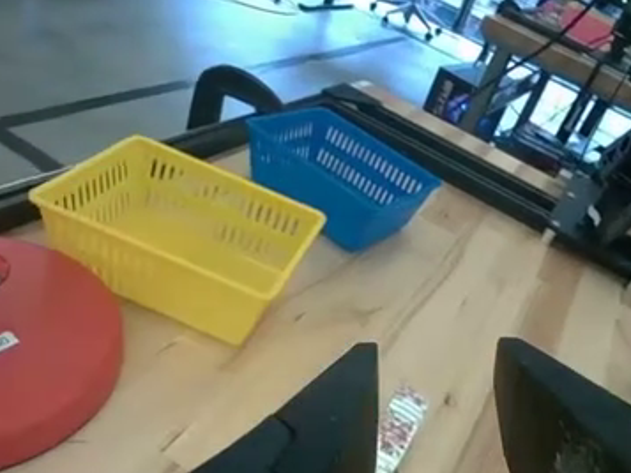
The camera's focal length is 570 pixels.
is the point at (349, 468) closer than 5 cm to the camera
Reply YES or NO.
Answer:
NO
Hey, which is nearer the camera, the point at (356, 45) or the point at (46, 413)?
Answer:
the point at (46, 413)
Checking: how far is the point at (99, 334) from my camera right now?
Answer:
31.9 cm
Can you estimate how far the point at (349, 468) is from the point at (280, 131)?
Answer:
50.0 cm
